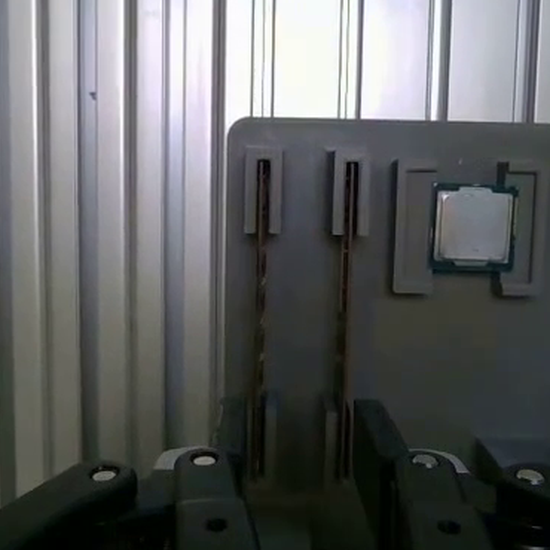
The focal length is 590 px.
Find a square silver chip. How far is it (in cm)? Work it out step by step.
Position in the image: (474, 214)
Endpoints: (471, 268), (476, 186)
Apparent size = sqrt((476 - 471)^2 + (268 - 186)^2) = 82 px
Physical size ≈ 3.5 cm
Depth = focal length * physical size / apparent size = 590 * 3.5 / 82 = 25.2 cm
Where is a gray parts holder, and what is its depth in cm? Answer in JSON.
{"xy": [471, 356], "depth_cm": 26.4}
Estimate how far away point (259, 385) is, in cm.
26.1
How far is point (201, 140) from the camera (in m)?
0.263
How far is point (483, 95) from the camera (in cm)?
26.0
